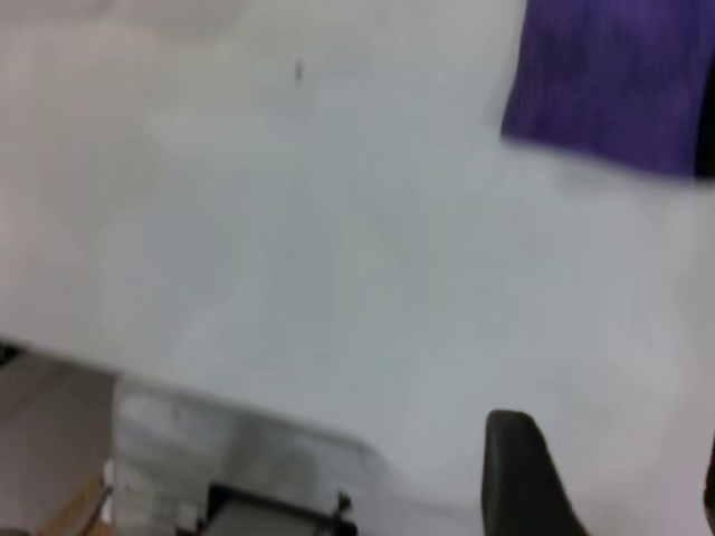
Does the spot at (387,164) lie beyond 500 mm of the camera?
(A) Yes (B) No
(B)
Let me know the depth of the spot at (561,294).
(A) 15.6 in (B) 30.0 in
(A)
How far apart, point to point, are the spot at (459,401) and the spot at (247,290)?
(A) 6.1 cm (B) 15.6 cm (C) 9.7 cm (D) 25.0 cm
(B)
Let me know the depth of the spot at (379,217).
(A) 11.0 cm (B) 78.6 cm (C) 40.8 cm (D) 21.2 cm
(C)
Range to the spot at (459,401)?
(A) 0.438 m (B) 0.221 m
(A)
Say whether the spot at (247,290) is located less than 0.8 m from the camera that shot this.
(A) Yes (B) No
(A)
